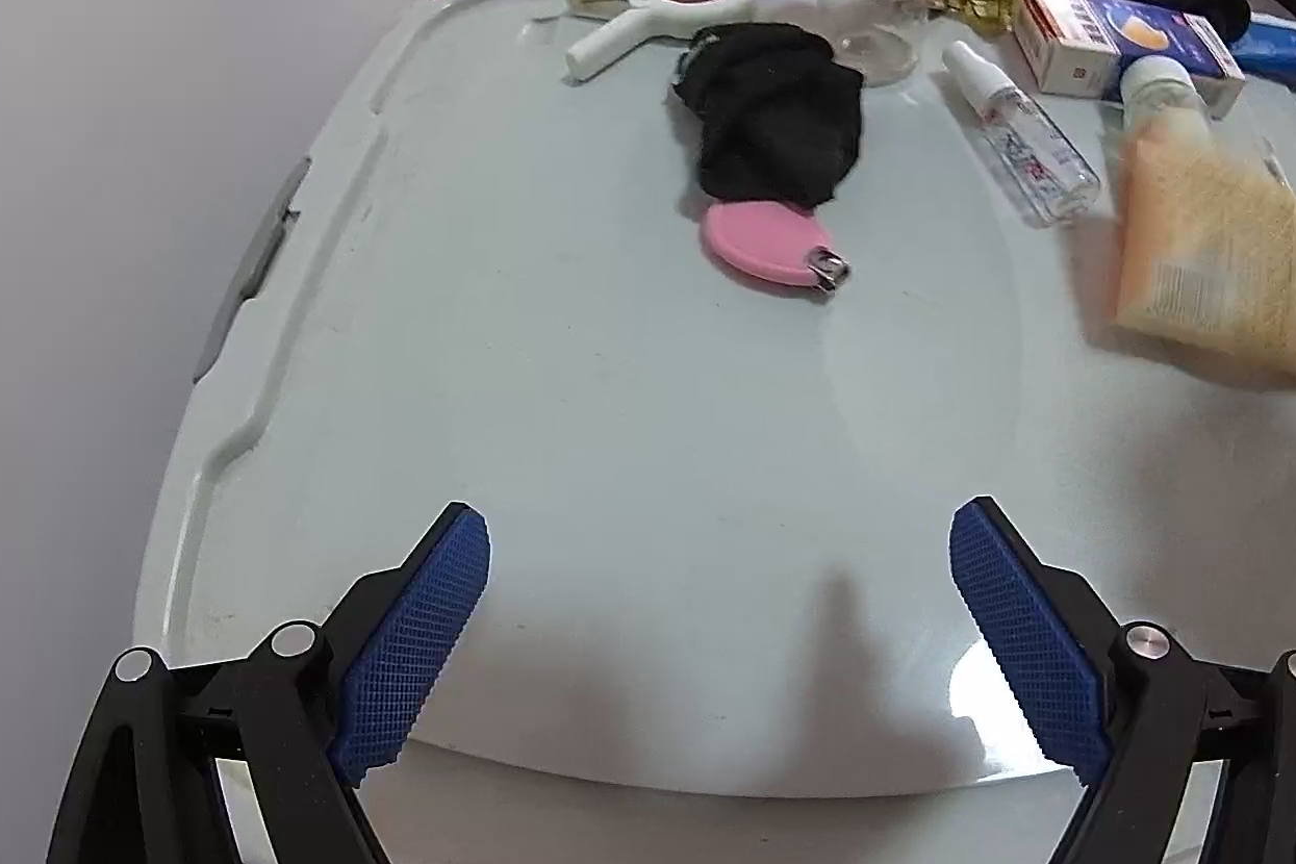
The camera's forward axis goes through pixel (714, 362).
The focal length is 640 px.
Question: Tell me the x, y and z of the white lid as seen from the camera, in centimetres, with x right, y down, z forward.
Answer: (-5.6, 2.3, 18.4)

